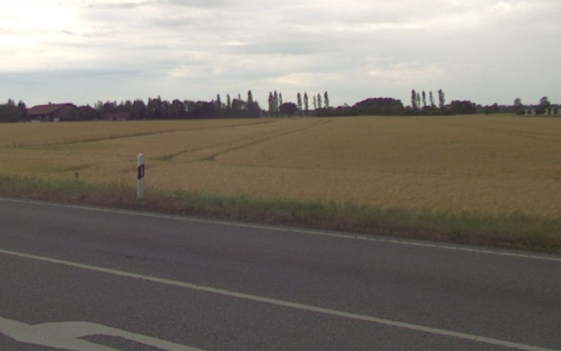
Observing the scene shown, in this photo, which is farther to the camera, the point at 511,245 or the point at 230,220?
the point at 230,220

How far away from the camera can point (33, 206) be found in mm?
13012

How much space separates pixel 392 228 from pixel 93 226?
4386 mm

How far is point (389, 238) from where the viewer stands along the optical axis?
9929mm

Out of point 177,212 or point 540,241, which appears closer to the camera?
point 540,241

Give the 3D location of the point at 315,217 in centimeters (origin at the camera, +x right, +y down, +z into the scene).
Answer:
(50, 62, 1124)

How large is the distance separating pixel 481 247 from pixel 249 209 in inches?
154

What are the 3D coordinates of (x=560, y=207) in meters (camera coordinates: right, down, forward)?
(4.96, 0.51, 13.93)

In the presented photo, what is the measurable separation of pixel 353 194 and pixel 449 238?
6877 mm

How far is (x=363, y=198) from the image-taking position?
51.4 feet

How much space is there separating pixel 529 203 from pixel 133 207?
7480mm

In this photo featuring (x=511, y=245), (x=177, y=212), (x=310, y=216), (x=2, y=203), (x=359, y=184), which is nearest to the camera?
(x=511, y=245)

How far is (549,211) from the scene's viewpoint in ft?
45.4

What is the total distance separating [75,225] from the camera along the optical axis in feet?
34.3

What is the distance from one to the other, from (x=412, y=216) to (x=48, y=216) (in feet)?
19.7

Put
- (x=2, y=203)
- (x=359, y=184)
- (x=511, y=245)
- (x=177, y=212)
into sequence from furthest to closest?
(x=359, y=184), (x=2, y=203), (x=177, y=212), (x=511, y=245)

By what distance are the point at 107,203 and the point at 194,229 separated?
3.43 metres

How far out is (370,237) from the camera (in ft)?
32.8

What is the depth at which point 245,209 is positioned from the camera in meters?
11.9

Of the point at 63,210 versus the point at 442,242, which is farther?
the point at 63,210

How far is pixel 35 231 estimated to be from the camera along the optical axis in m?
9.96

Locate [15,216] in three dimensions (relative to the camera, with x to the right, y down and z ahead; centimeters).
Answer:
(-455, 72, 1150)

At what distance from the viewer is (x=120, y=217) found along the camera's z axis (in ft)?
37.9
